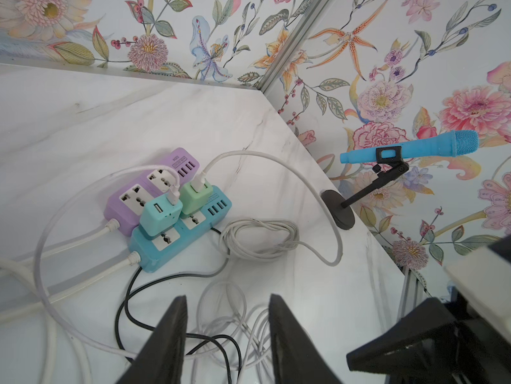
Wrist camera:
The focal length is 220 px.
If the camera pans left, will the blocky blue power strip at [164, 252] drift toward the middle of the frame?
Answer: yes
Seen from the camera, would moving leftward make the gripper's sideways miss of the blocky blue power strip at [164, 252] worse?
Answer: no
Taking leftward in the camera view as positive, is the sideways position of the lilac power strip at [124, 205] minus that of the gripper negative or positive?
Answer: positive
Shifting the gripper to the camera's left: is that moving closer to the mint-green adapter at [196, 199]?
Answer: yes
